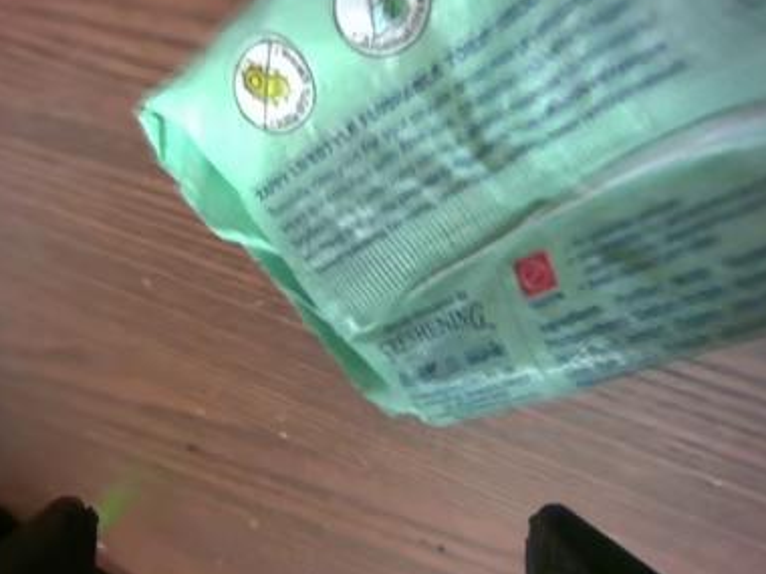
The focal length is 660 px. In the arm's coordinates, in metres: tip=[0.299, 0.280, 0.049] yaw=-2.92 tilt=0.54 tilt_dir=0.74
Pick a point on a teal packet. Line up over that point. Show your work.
Teal packet: pixel (573, 156)
Where the gripper would land: (409, 395)
Error right in the picture ≈ 0.016 m
Error up in the picture ≈ 0.048 m
Picture right, in the arm's axes = (cos(yaw), sin(yaw)) = (cos(-2.92), sin(-2.92)) = (-0.976, -0.220)
Picture up, in the arm's axes = (-sin(yaw), cos(yaw)) = (0.220, -0.976)
Move = error right × picture right + error up × picture up = 0.016 × (-0.976, -0.220) + 0.048 × (0.220, -0.976) = (-0.005, -0.050) m
New position = tip + move = (0.299, 0.280) + (-0.005, -0.050) = (0.294, 0.230) m
Distance to move = √((-0.005)² + (-0.050)²) = 0.050 m
Lined up before moving (within 0.02 m)? 0.050 ≥ 0.02, so no
